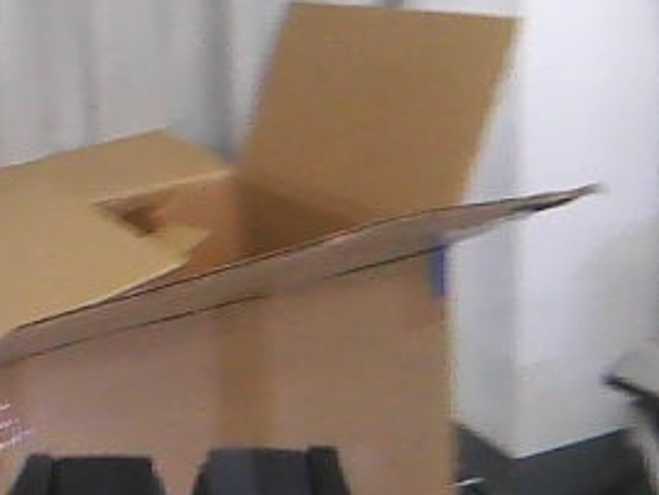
pixel (91, 412) camera depth:
0.99 m
pixel (133, 177) depth value:
1.47 m
pixel (312, 101) distance from lens:
1.40 m
pixel (57, 194) depth from viewpoint:
1.34 m
